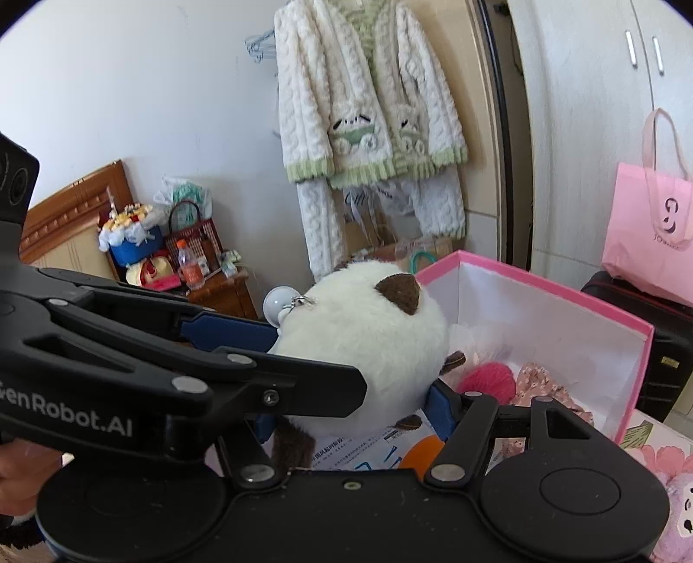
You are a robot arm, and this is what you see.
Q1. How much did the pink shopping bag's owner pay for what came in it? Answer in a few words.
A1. Can't tell from the photo.

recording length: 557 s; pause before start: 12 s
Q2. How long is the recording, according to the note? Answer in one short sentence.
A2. The recording is 557 s long.

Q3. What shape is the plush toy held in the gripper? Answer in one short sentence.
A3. The plush toy is rounded, like a plump ball.

Q4. How much distance separates the camera from the open pink box at x=550, y=290? Use a full sentence.
A4. Along the camera's viewing axis, the open pink box at x=550, y=290 is 0.233 meters out.

Q5. Tell me the distance between the open pink box at x=550, y=290 and the pink pompom at x=487, y=381. Use a full sentence.
A5. The direct distance between the open pink box at x=550, y=290 and the pink pompom at x=487, y=381 works out to 0.094 meters.

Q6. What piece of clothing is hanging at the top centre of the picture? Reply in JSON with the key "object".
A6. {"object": "cardigan"}

Q7. am i right that the pink pompom at x=487, y=381 is further from camera than the knit cardigan at x=368, y=100
A7. No.

